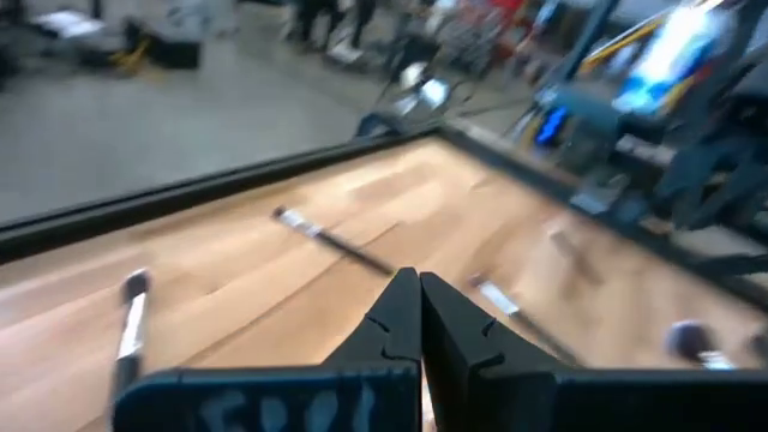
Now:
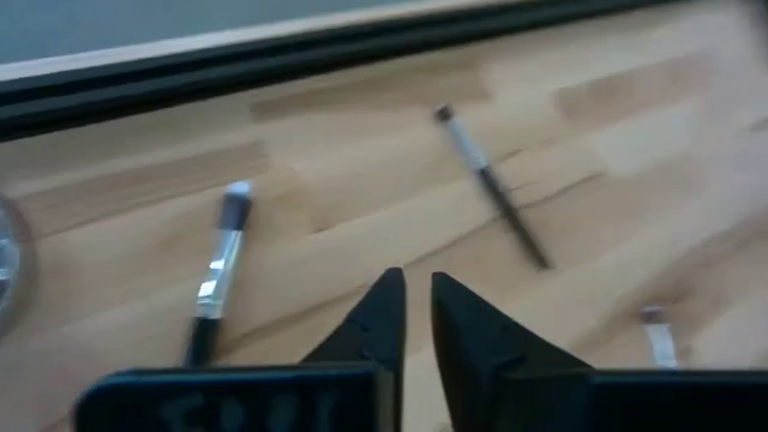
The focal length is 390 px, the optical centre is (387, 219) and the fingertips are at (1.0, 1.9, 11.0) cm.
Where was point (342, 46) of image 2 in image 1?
[194, 186]
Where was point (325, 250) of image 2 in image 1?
[217, 303]
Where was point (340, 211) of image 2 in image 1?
[222, 278]
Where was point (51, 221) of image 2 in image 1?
out of view
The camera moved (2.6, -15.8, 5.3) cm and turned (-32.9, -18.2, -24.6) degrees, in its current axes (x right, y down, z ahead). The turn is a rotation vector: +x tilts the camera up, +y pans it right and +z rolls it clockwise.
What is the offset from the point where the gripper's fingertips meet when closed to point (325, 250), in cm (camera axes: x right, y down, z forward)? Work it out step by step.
Match in image 1: (217, 303)
Lens distortion: small
Corrected for the turn = (217, 303) rotated by (32.9, 18.2, 24.6) degrees = (372, 25)
Disparity in y = 25 − 250 = -225 px
Pixels from centre = 25 − 219 = -194 px
Depth = (focal length × move down − pixels from centre × move ahead) / disparity = (390 × (-15.8) − (-194) × 5.3) / (-225) = (-6162 − (-1028.2)) / (-225) = -5133.8 / (-225) = 22.8 cm
Right of the camera = (x − centre x) × depth / focal length = (325 − 387) × 22.8 / 390 = -3.6 cm
Down from the camera = (y − centre y) × depth / focal length = (250 − 219) × 22.8 / 390 = 1.8 cm
Offset = (right, down, depth) − fingertips = (-3.6, 1.8, 22.8) − (1.0, 1.9, 11.0) = (-4.6, -0.1, 11.8) cm
Between the fingers? no
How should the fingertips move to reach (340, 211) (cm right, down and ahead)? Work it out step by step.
Match in image 1: (222, 278)
Lens distortion: small
Corrected for the turn = (222, 278) rotated by (32.9, 18.2, 24.6) degrees = (384, -1)
Disparity in y = -1 − 211 = -212 px
Pixels from centre = -1 − 219 = -220 px
Depth = (focal length × move down − pixels from centre × move ahead) / disparity = (390 × (-15.8) − (-220) × 5.3) / (-212) = (-6162 − (-1166)) / (-212) = -4996 / (-212) = 23.6 cm
Right of the camera = (x − centre x) × depth / focal length = (340 − 387) × 23.6 / 390 = -2.8 cm
Down from the camera = (y − centre y) × depth / focal length = (211 − 219) × 23.6 / 390 = -0.5 cm
Offset = (right, down, depth) − fingertips = (-2.8, -0.5, 23.6) − (1.0, 1.9, 11.0) = (-3.8, -2.4, 12.6) cm
Between the fingers? no
